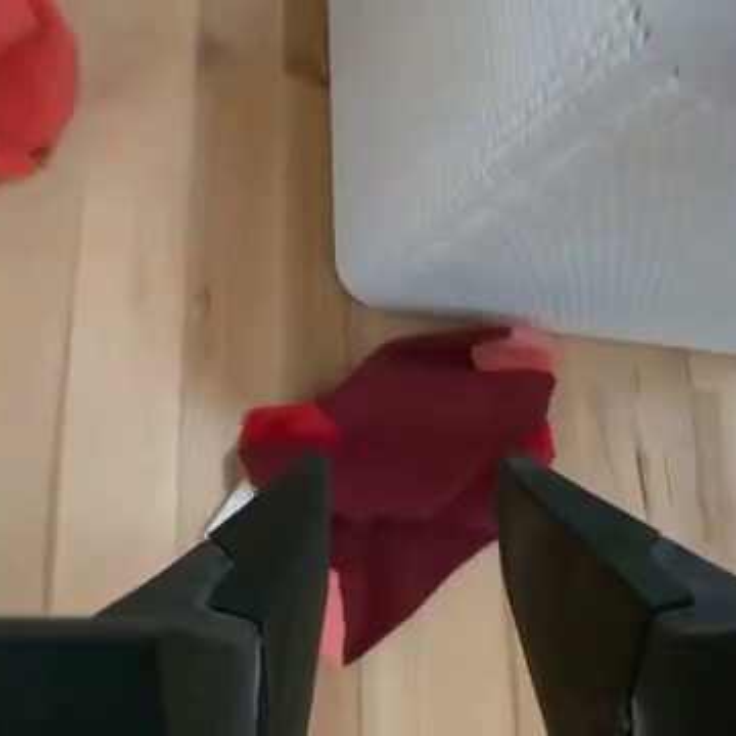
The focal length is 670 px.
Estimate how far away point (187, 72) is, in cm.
30.8
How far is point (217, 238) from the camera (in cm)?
29.6
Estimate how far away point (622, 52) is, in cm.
14.4
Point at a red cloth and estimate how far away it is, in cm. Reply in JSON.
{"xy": [414, 430], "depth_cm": 28.3}
